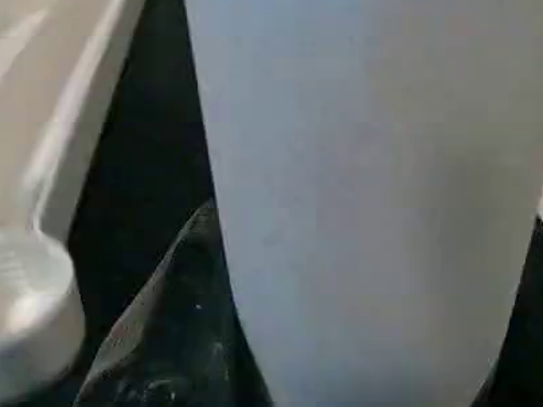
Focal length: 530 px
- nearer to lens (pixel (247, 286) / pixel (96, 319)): pixel (247, 286)
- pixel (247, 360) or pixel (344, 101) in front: pixel (344, 101)
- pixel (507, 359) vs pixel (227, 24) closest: pixel (227, 24)
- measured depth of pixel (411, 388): 0.066m
